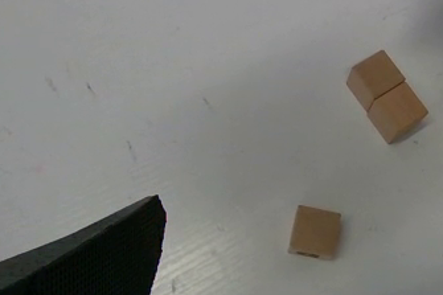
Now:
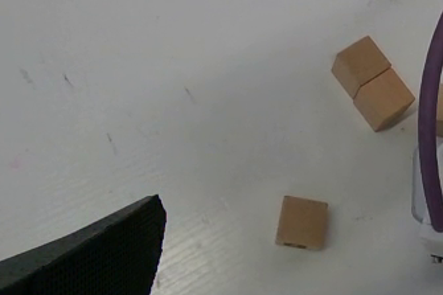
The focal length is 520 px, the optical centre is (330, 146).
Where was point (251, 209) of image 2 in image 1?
[266, 218]
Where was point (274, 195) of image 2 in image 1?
[288, 204]
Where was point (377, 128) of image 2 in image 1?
[390, 141]
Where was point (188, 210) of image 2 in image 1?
[204, 218]
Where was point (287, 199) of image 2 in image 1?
[301, 208]
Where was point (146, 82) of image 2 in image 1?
[165, 92]
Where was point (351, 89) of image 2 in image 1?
[365, 101]
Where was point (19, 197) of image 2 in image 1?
[41, 201]
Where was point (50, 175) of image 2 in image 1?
[72, 180]
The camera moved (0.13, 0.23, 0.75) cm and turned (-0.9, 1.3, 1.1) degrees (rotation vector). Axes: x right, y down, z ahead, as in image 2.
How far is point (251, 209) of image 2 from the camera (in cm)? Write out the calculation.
Same point in image 1: (266, 218)
Lens distortion: small
Without the rotation = (266, 218) rotated by (0.9, -1.3, -1.1) degrees = (255, 211)
Disparity in x = 255 − 251 = 4 px, too small to triangulate
Estimated depth ≈ 36.5 cm
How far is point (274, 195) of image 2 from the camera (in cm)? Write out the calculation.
Same point in image 1: (288, 204)
Lens distortion: small
Without the rotation = (288, 204) rotated by (0.9, -1.3, -1.1) degrees = (277, 197)
Disparity in x = 277 − 274 = 3 px, too small to triangulate
Estimated depth ≈ 37.0 cm
